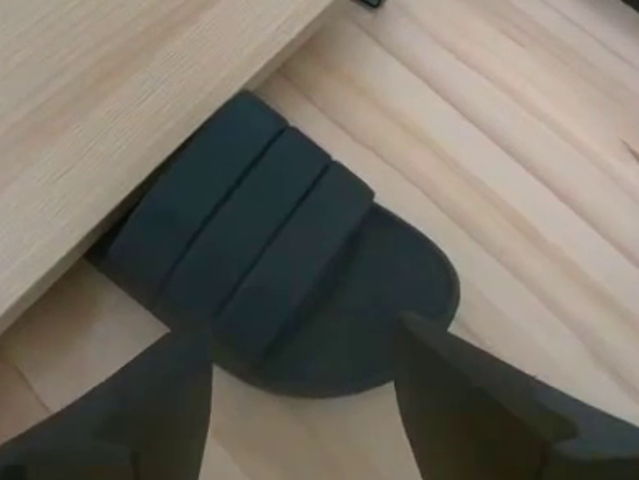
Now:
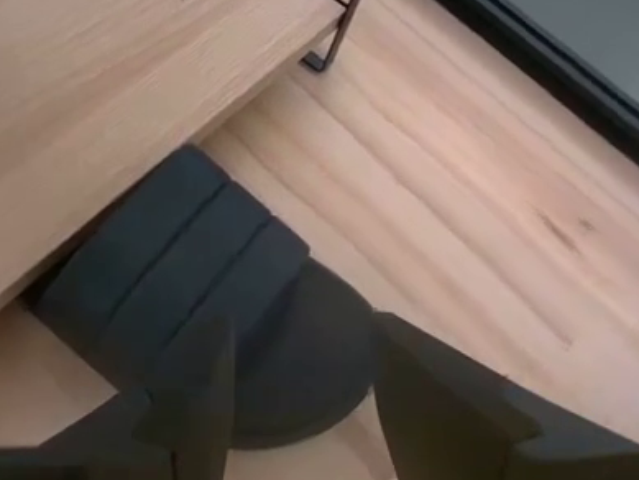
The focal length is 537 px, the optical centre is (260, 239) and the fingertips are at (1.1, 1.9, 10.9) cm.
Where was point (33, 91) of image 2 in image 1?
[82, 49]
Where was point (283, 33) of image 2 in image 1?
out of view
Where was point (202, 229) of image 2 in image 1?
[259, 179]
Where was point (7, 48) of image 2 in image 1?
[53, 8]
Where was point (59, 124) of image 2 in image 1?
[110, 82]
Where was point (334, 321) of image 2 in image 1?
[401, 267]
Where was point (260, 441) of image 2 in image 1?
[325, 389]
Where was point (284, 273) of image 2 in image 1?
[348, 220]
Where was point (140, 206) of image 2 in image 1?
[196, 158]
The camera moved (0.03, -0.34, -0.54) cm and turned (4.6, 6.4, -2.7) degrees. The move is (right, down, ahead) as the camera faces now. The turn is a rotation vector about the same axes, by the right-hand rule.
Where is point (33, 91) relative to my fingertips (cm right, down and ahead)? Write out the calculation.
Same point in image 1: (82, 49)
Lens distortion: small
Without the rotation = (82, 49) rotated by (-4.6, -6.4, 2.7) degrees = (27, 80)
Shift in y = 80 − 91 = -11 px
Pixels from centre = 80 − 239 = -159 px
Depth = (focal length × move down − pixels from centre × move ahead) / shift = (537 × (-0.34) − (-159) × (-0.54)) / (-11) = (-182.58 − 85.86) / (-11) = -268.44 / (-11) = 24.4 cm
Right of the camera = (x − centre x) × depth / focal length = (33 − 260) × 24.4 / 537 = -10.3 cm
Down from the camera = (y − centre y) × depth / focal length = (91 − 239) × 24.4 / 537 = -6.7 cm
Offset = (right, down, depth) − fingertips = (-10.3, -6.7, 24.4) − (1.1, 1.9, 10.9) = (-11.4, -8.6, 13.5) cm
Between the fingers? no
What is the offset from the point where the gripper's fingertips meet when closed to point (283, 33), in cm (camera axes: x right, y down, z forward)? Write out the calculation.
Same point in image 1: out of view, so can't triangulate
Depth by eye ≈ 27.7 cm
Right of the camera = (x − centre x) × depth / focal length = (283 − 260) × 27.7 / 537 = 1.2 cm
Down from the camera = (y − centre y) × depth / focal length = (33 − 239) × 27.7 / 537 = -10.6 cm
Offset = (right, down, depth) − fingertips = (1.2, -10.6, 27.7) − (1.1, 1.9, 10.9) = (0.1, -12.5, 16.8) cm
Between the fingers? no
